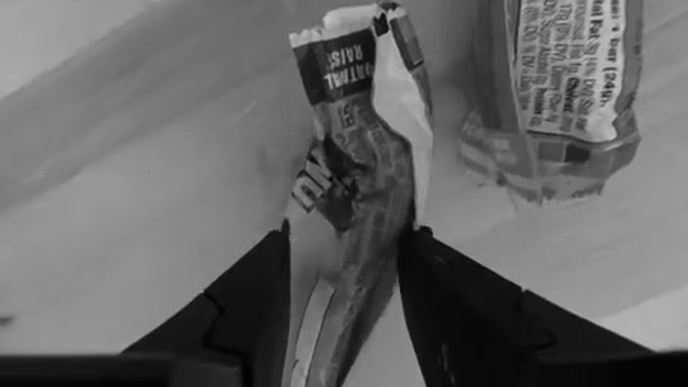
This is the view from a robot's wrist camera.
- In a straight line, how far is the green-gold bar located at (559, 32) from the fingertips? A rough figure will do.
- ~0.06 meters
